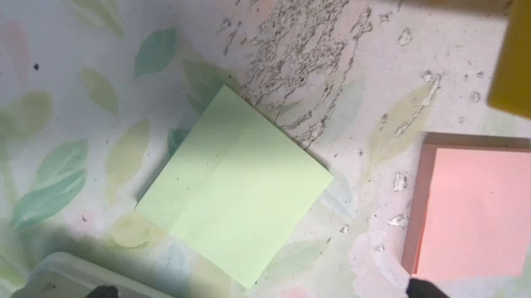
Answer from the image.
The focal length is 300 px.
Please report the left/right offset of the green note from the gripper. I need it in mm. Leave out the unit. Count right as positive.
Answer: -12
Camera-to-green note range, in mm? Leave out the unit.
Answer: 161
